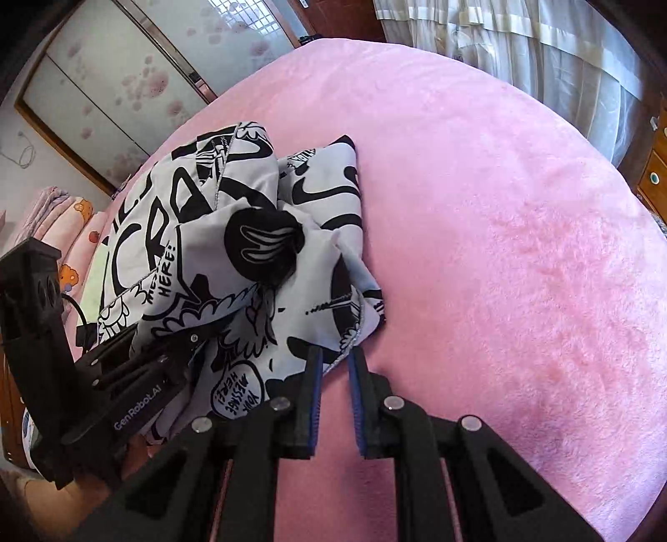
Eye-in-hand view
Taking depth into account, what's the distance between the spot at (x=299, y=278) and the pink bed cover near (x=500, y=249), in m? Number only. Answer 'can't see it' if you can't see it.

0.129

Estimate how far from the lens the spot at (x=324, y=453) is. I need it in m. Number only.

0.127

Give the depth of the spot at (x=517, y=392) relative to the camera. I need it in m. Number only.

0.102

